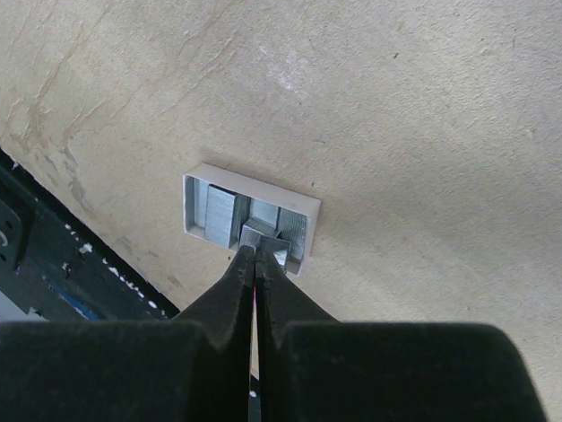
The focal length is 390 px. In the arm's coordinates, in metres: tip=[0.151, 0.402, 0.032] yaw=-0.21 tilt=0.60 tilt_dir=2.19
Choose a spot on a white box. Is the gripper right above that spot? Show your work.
White box: at (205, 175)
Spot straight below the gripper: (268, 236)
Gap right in the picture ≈ -0.029 m
Gap up in the picture ≈ 0.022 m
Picture right, in the arm's axes = (cos(yaw), sin(yaw)) = (cos(-0.21), sin(-0.21)) = (0.978, -0.208)
Picture up, in the arm's axes = (-sin(yaw), cos(yaw)) = (0.208, 0.978)
Move = gap right * picture right + gap up * picture up = -0.029 * (0.978, -0.208) + 0.022 * (0.208, 0.978) = (-0.024, 0.028) m
New position = tip + move = (0.151, 0.402) + (-0.024, 0.028) = (0.127, 0.430) m
Distance to move = sqrt((-0.024)^2 + 0.028^2) = 0.037 m
Lined up (within 0.02 m)? 0.037 >= 0.02, so no
